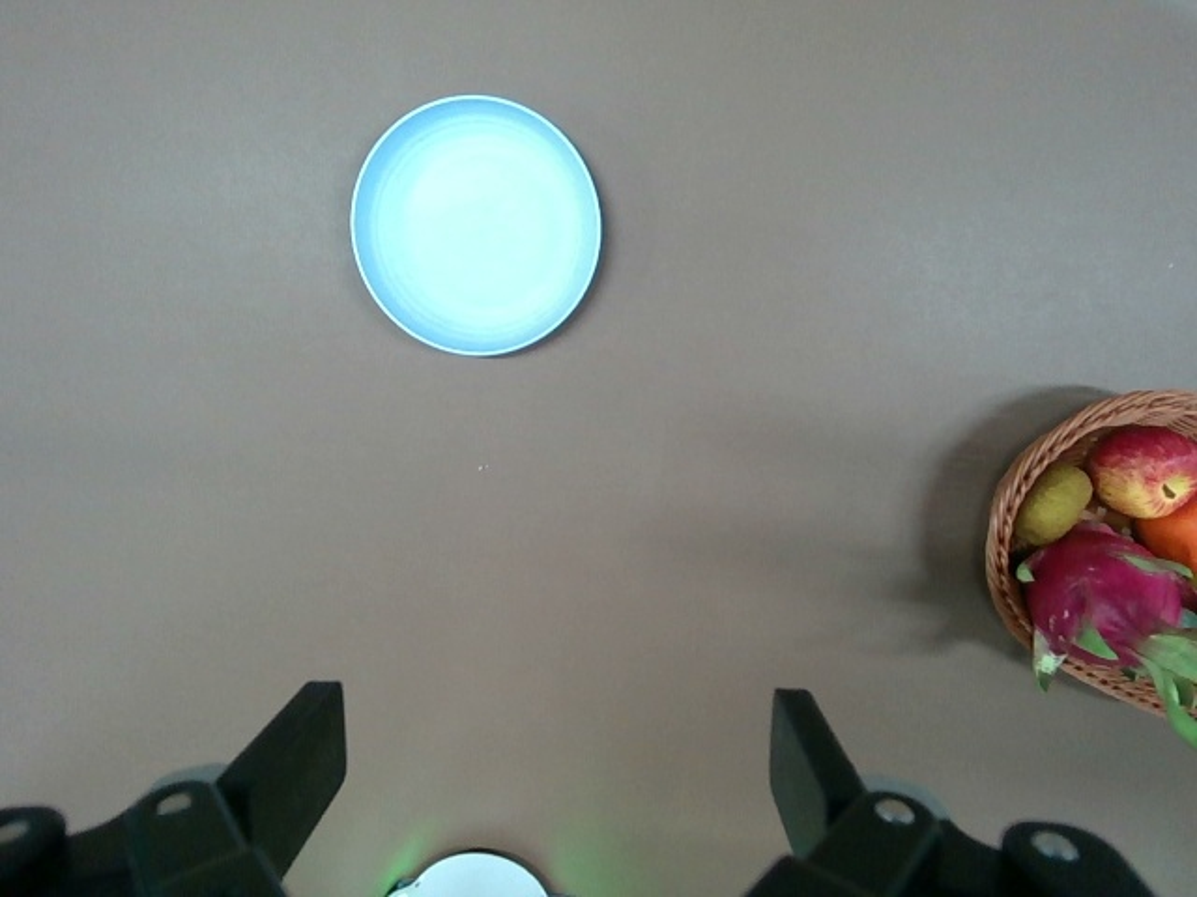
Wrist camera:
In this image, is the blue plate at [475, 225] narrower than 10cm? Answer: No.
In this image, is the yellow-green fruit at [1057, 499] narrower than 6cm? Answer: Yes.
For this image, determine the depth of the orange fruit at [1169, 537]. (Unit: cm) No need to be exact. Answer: 57cm.
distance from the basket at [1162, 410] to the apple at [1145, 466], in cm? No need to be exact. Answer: 5cm.
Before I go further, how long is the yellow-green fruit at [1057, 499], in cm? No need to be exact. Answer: 7cm.
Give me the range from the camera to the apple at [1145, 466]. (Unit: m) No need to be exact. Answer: 0.56m.
